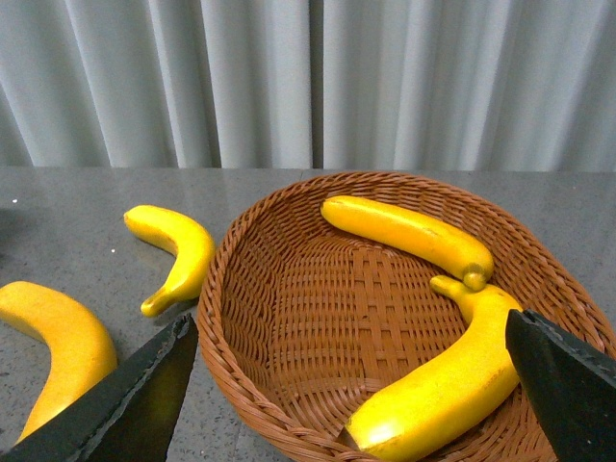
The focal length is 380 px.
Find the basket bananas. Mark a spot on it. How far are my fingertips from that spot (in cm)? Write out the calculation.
Where the fingertips would meet: pixel (338, 321), depth: about 10.0 cm
Basket bananas: pixel (404, 231), depth: about 36.3 cm
Ahead = object depth - fingertip depth = 36.3 - 10.0 = 26.3 cm
Right of the fingertips: about 8.3 cm
Down from the fingertips: about -2.6 cm
Distance = sqrt(ahead^2 + right^2 + down^2) = sqrt(26.3^2 + 8.3^2 + (-2.6)^2) = 27.7 cm
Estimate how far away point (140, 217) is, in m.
0.418
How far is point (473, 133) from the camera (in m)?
0.589
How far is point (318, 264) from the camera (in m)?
0.371
